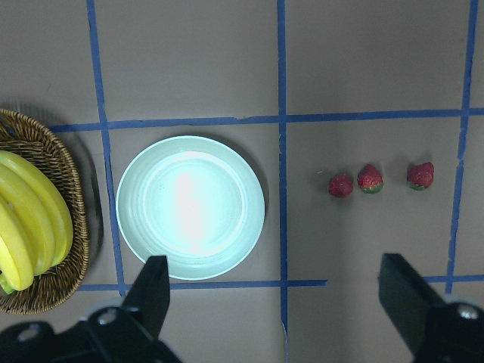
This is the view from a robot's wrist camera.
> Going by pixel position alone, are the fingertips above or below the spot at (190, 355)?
Above.
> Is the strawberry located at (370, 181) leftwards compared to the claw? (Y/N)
N.
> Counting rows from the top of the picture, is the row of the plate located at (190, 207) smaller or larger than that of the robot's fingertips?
Smaller.
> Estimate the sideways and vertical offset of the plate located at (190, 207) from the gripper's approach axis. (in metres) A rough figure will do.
0.10 m left, 0.07 m down.
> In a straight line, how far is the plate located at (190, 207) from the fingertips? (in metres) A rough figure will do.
0.34 m.
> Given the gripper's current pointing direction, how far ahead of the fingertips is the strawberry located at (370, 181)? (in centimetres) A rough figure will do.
30 cm.
